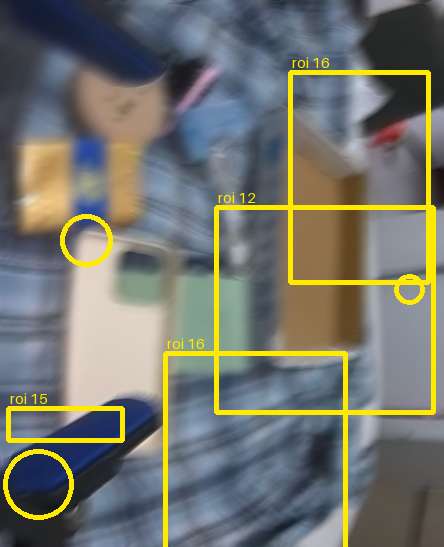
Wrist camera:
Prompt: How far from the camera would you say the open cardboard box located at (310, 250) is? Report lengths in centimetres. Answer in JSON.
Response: {"answer_cm": 42.0}

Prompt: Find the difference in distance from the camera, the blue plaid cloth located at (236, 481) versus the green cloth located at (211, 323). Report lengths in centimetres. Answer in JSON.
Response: {"answer_cm": 5.1}

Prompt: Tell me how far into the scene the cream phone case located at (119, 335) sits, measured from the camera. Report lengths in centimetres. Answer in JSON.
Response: {"answer_cm": 24.9}

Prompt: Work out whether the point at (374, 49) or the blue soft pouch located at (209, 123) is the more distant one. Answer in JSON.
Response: {"answer": "point at (374, 49)"}

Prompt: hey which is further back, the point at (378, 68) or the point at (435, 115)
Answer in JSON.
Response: {"answer": "point at (435, 115)"}

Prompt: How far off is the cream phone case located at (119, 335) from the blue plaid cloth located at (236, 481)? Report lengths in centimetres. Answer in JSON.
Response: {"answer_cm": 18.8}

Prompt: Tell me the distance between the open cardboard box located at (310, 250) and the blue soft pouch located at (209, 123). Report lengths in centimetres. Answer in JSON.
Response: {"answer_cm": 20.6}

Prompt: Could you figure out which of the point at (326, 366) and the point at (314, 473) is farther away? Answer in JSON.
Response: {"answer": "point at (326, 366)"}

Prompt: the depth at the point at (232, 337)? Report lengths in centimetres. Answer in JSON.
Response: {"answer_cm": 27.0}

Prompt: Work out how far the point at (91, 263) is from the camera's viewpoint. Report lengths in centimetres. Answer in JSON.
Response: {"answer_cm": 23.8}

